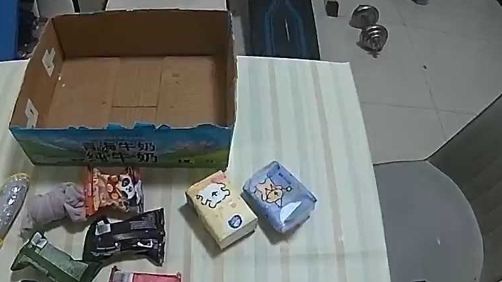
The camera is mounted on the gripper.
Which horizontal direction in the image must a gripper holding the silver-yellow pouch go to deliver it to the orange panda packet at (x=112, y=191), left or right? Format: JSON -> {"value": "right"}
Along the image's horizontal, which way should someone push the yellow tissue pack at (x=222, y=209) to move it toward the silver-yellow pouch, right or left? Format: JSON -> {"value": "left"}
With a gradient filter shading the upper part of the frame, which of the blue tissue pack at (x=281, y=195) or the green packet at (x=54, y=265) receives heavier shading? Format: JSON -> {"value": "the blue tissue pack"}
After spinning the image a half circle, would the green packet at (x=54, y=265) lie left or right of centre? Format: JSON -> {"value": "right"}
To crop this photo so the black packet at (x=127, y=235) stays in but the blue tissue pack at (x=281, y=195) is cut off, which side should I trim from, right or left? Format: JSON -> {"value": "right"}
